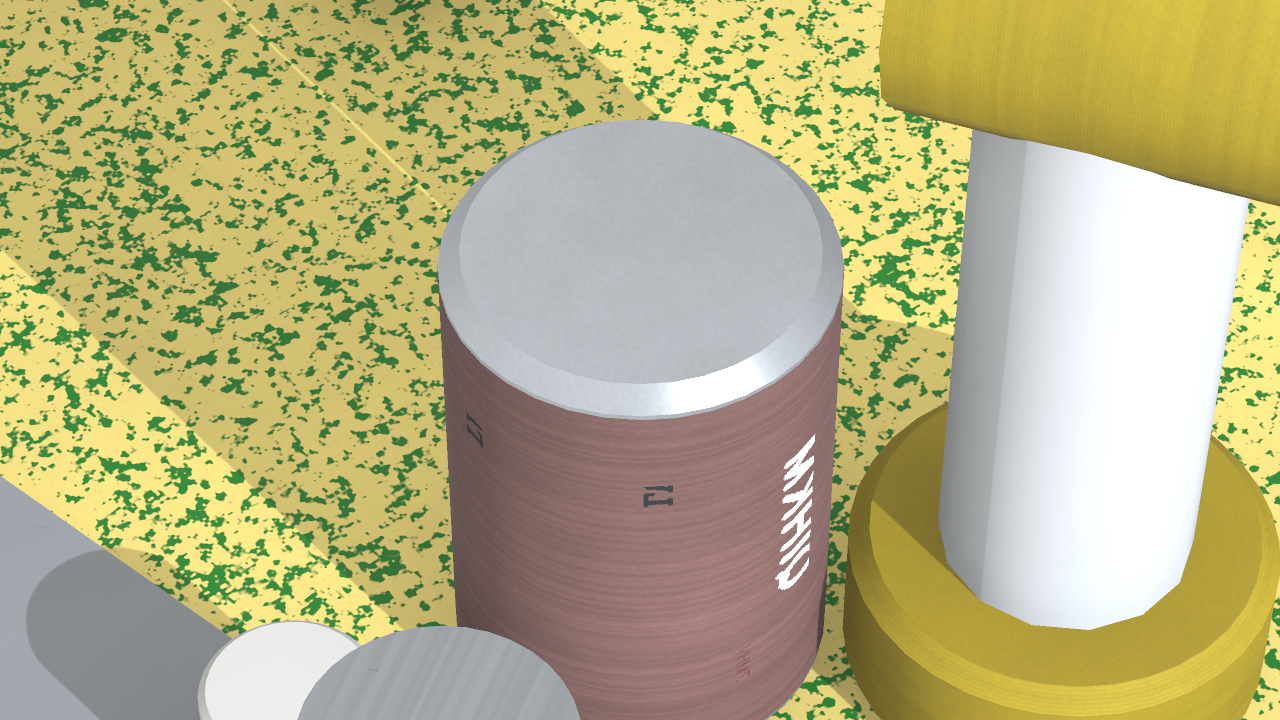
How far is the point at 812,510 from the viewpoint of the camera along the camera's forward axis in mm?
752

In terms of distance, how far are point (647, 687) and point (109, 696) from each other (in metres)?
0.11

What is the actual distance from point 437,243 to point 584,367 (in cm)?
17.7

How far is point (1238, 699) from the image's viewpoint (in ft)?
2.55

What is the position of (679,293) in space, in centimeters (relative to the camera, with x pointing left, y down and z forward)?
(-0.7, -1.2, 71.8)

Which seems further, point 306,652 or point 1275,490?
point 1275,490

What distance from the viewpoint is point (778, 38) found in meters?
0.92

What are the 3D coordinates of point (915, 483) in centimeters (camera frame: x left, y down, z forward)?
(-5.4, 2.4, 78.6)

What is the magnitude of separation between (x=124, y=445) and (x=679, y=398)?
0.582ft

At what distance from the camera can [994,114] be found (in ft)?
2.17

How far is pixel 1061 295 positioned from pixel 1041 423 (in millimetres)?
35

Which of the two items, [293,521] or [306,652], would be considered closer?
[306,652]

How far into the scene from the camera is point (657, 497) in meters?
0.72

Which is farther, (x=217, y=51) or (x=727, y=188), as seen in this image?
(x=217, y=51)

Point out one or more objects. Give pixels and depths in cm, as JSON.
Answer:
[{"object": "can", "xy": [644, 416], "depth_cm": 70.4}]

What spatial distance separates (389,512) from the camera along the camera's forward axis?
0.83 m

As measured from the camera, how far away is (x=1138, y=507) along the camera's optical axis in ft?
2.42

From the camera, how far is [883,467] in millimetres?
789
